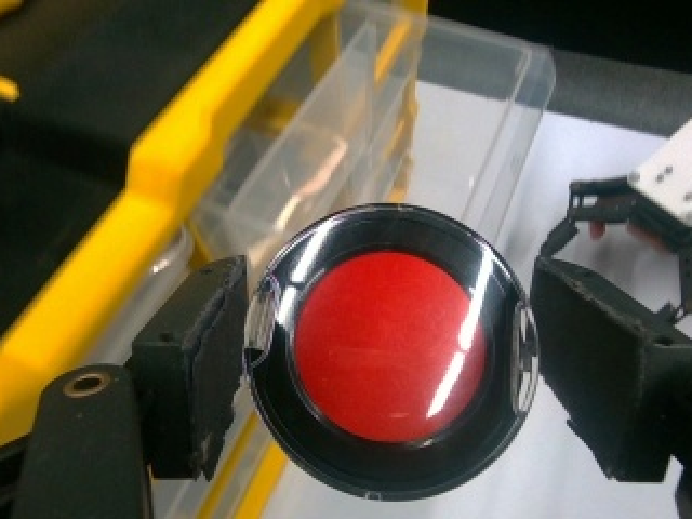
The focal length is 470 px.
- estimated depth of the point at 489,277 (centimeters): 8.6
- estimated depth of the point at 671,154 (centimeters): 31.8
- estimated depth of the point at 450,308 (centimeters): 8.5
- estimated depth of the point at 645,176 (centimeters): 32.7
